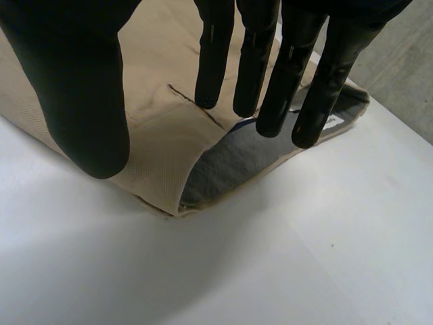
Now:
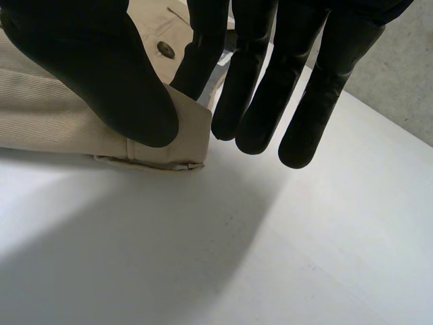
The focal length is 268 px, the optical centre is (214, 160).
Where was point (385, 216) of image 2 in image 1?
out of view
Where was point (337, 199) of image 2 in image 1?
out of view
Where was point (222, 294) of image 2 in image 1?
out of view
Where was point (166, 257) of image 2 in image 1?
out of view
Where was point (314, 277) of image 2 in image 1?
out of view
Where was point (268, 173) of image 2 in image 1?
[372, 263]
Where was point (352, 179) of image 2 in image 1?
out of view
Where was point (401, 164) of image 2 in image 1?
out of view
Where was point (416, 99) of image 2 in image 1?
out of view
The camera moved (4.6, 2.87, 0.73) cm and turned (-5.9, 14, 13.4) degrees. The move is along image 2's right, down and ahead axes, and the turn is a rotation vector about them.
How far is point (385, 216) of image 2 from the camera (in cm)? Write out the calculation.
Same point in image 1: out of view, so can't triangulate
Depth ≈ 33.7 cm
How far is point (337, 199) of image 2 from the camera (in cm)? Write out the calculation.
Same point in image 1: out of view, so can't triangulate
Depth ≈ 32.2 cm
